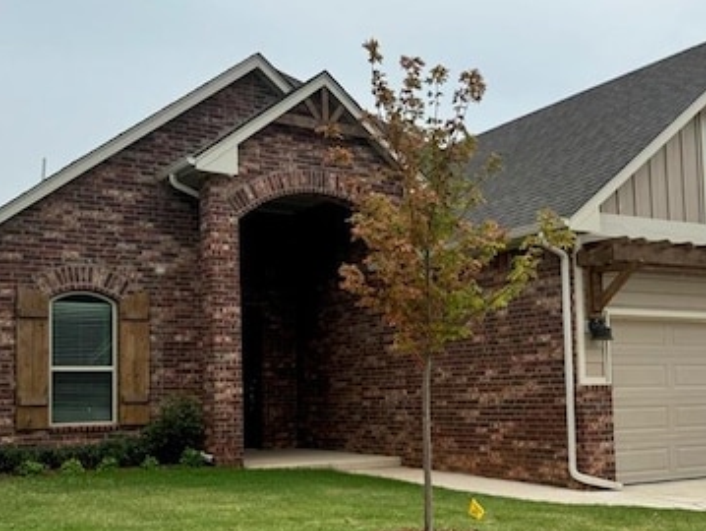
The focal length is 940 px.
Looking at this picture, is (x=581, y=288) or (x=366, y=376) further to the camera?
(x=366, y=376)

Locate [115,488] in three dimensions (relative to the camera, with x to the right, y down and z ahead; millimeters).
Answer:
(-2694, 2546, 10758)

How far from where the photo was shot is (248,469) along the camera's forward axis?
13.1 m

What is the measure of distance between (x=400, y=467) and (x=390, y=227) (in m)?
8.34

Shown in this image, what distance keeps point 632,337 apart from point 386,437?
4.60 m

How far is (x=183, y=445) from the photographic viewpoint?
13459 millimetres

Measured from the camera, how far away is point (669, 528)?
309 inches

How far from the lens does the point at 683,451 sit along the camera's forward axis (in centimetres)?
1241

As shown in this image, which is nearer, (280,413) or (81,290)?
(81,290)

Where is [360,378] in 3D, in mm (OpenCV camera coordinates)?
(138, 1904, 15671)

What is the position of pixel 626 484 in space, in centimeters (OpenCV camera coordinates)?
(359, 287, 1185)

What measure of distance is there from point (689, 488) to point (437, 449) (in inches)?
150

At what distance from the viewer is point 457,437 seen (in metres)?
13.3

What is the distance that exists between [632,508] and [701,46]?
9.37 meters

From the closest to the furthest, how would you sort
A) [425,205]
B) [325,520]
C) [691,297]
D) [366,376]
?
[425,205] < [325,520] < [691,297] < [366,376]

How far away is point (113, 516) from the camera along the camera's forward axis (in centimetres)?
846

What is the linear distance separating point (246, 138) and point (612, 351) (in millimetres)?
5939

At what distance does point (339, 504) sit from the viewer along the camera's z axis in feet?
30.1

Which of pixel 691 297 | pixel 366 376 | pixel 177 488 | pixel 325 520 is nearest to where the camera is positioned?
pixel 325 520

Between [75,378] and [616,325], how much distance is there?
298 inches

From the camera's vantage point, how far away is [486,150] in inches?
710

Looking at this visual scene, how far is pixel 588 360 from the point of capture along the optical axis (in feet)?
37.8

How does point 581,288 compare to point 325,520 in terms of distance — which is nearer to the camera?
point 325,520
